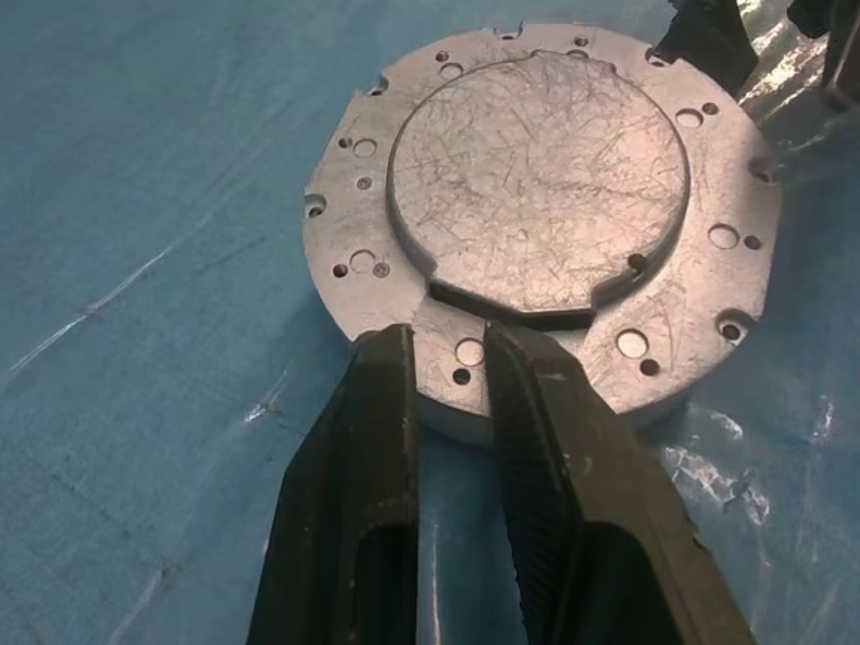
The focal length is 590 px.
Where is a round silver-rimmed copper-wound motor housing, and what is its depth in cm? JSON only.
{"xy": [559, 181], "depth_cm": 11.3}
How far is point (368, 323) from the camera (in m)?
0.11
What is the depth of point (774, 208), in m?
0.11
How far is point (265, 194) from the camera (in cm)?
17.8
